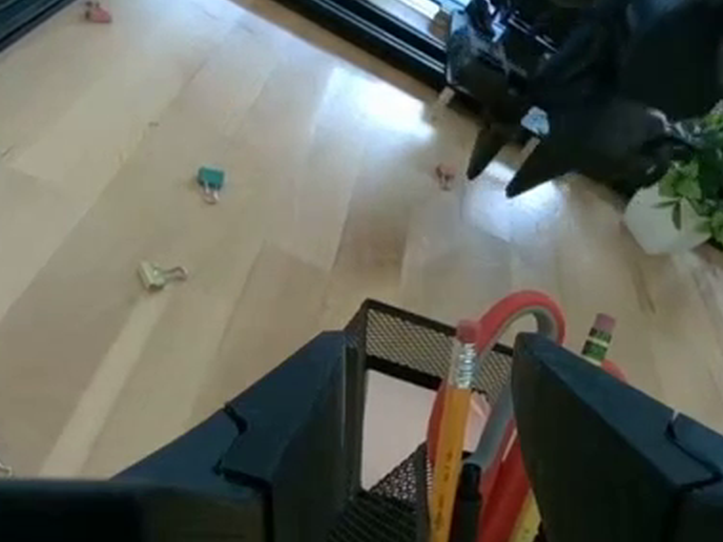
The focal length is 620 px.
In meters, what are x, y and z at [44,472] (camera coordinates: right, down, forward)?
(-0.125, 0.080, 0.248)

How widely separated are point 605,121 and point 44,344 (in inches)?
13.09

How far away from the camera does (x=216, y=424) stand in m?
0.070

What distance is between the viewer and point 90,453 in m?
0.260

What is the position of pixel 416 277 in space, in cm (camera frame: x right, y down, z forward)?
(3.8, 0.4, 43.0)

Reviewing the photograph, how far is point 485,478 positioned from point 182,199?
0.248 m

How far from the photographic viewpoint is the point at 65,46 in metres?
0.410

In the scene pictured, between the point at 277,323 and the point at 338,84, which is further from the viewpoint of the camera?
the point at 338,84

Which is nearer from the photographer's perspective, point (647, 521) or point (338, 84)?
point (647, 521)

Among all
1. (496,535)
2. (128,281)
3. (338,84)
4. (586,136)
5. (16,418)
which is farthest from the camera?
(338,84)

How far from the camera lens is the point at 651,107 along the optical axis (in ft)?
1.090

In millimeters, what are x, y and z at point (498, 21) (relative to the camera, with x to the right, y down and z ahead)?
(138, -250, 608)

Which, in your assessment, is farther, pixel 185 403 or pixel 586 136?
pixel 586 136

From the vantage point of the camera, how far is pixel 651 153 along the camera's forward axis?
1.267 ft

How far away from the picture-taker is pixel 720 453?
64mm

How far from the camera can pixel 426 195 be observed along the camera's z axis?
0.499m

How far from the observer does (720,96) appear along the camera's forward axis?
321mm

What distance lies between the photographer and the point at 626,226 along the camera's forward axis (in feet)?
2.084

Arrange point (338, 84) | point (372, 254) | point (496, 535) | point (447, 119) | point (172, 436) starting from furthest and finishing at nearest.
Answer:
point (447, 119)
point (338, 84)
point (372, 254)
point (172, 436)
point (496, 535)

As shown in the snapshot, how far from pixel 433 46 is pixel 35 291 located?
49.9cm

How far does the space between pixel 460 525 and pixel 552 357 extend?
0.427 feet

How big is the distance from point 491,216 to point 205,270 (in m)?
0.270
